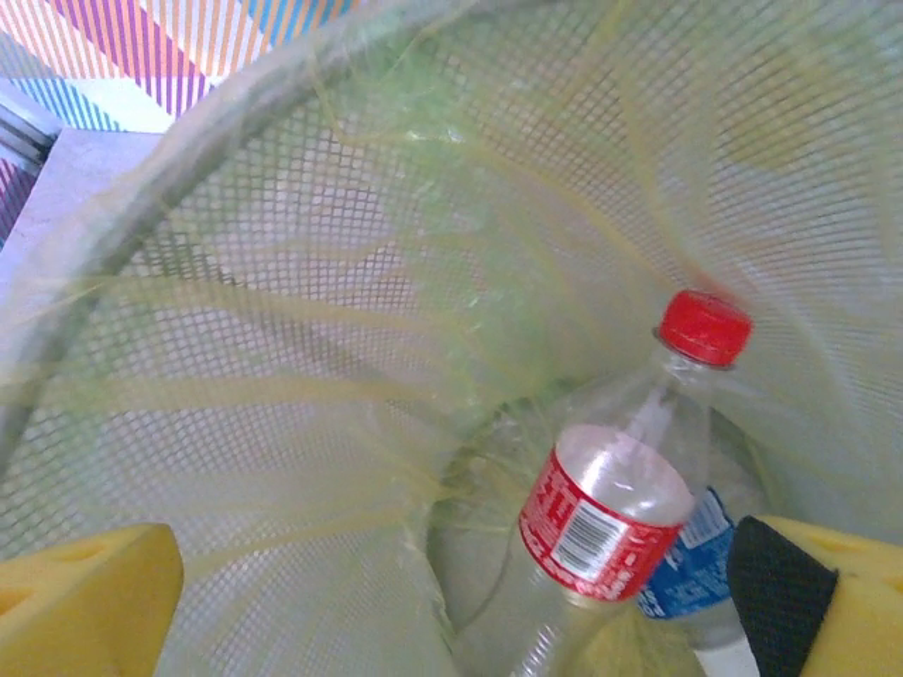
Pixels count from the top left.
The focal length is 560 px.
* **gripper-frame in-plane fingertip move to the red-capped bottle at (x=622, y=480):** Right 6.8 centimetres, then down 7.2 centimetres
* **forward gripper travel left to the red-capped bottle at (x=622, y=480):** 10.3 centimetres
